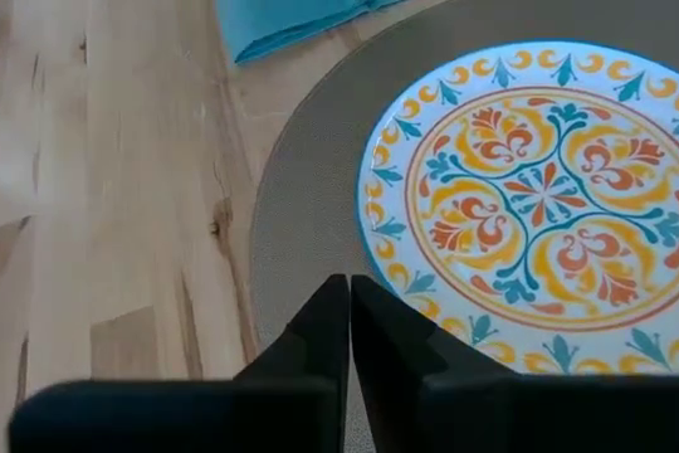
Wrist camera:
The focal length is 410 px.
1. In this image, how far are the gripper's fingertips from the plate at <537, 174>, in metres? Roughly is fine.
Roughly 0.17m.
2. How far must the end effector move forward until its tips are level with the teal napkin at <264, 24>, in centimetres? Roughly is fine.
Looks like 28cm.
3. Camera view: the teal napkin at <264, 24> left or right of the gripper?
Left, no doubt.
